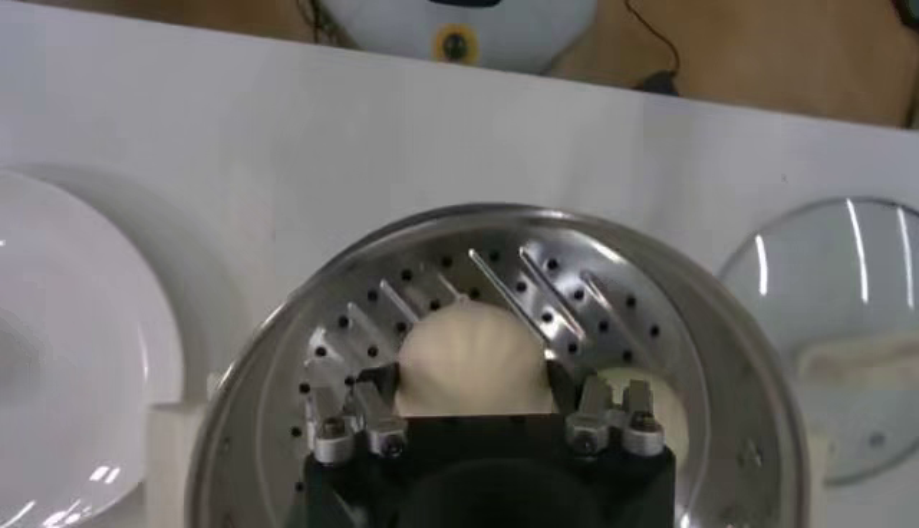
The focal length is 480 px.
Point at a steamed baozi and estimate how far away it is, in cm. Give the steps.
Location: (465, 362)
Edges: (398, 357), (542, 353)
Span in pixels = sqrt((542 - 398)^2 + (357 - 353)^2) = 144 px
Physical span: about 7.2 cm
Distance from the camera = focal length * physical span / span in pixels = 480 * 7.2 / 144 = 24.0 cm
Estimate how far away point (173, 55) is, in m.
0.383
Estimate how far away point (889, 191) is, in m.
0.441
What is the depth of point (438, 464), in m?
0.137
